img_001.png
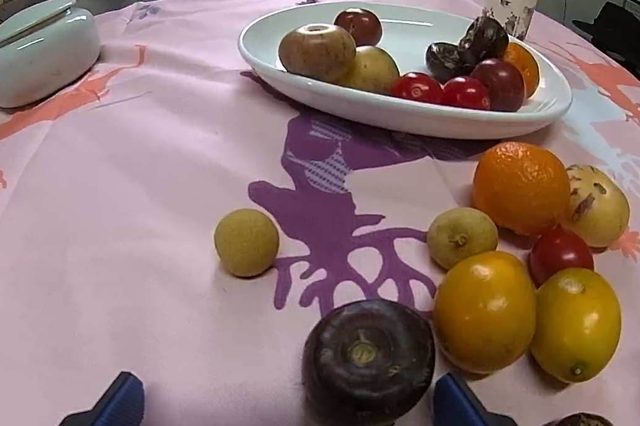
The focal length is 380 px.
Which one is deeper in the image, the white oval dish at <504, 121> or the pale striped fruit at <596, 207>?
the white oval dish
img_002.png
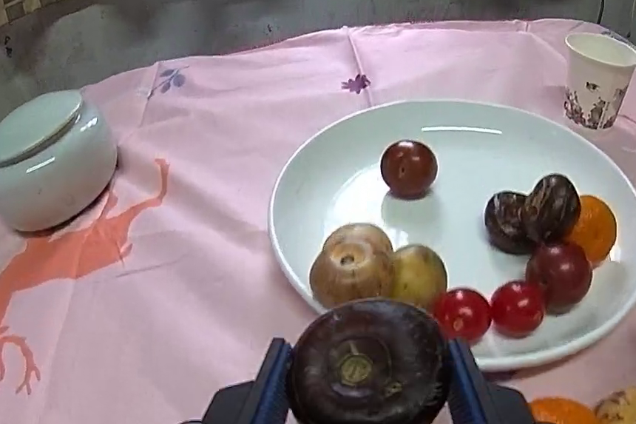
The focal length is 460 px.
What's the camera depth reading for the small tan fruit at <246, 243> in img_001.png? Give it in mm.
~143 millimeters
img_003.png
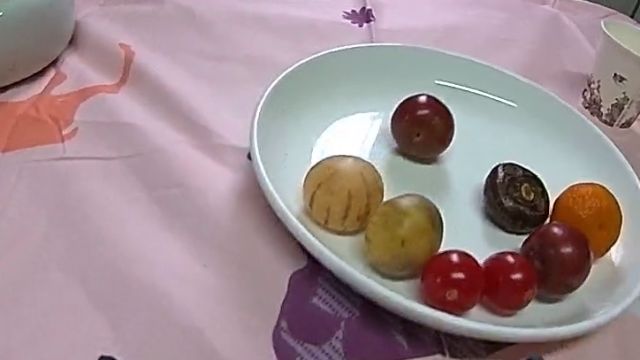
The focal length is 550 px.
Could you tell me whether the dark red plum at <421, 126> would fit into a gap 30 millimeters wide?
no
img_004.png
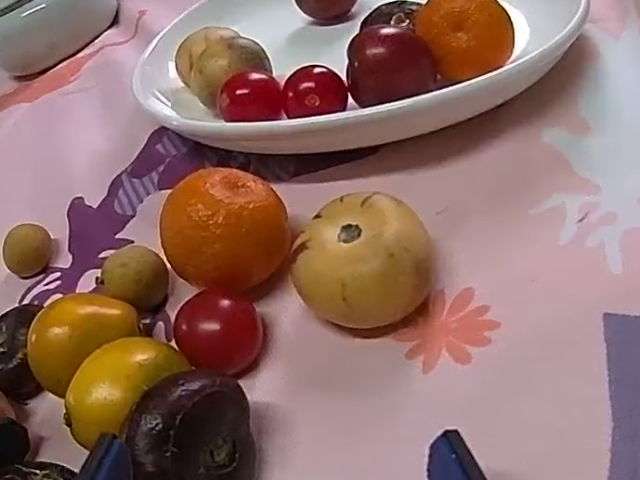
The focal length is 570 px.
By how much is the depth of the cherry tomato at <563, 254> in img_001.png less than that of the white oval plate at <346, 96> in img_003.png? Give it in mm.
241 millimeters
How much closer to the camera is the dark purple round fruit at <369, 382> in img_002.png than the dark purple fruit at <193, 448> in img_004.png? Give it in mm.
39 millimeters
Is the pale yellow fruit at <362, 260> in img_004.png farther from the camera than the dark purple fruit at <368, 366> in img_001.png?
yes
